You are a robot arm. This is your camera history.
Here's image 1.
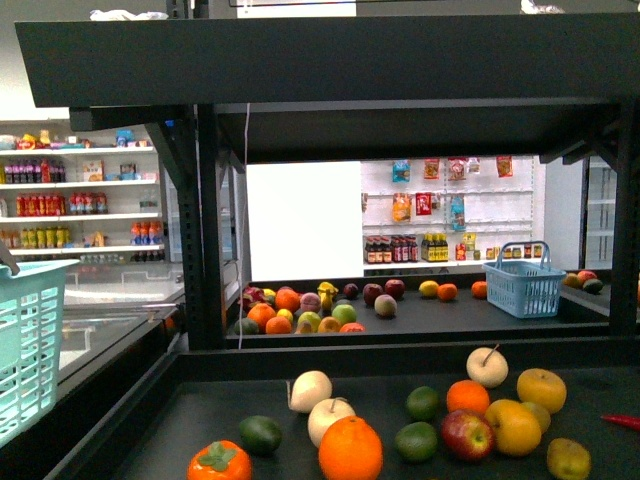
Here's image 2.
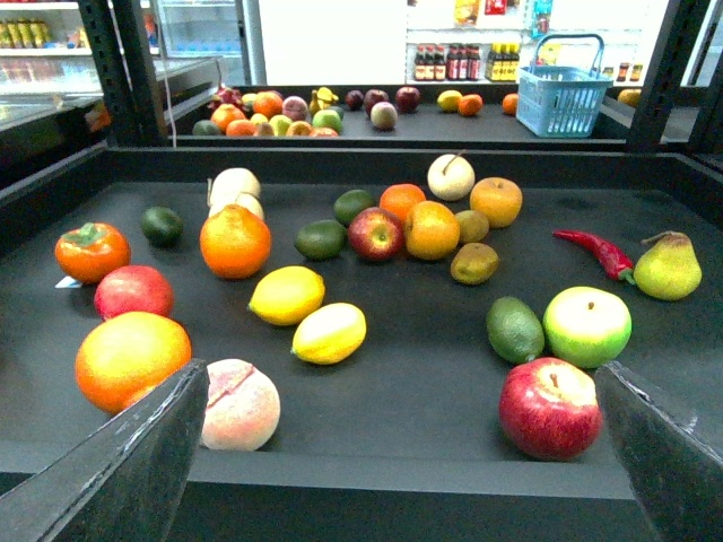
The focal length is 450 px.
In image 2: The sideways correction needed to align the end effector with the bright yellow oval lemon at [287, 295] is 96 mm left.
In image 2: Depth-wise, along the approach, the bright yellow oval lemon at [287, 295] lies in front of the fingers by 367 mm.
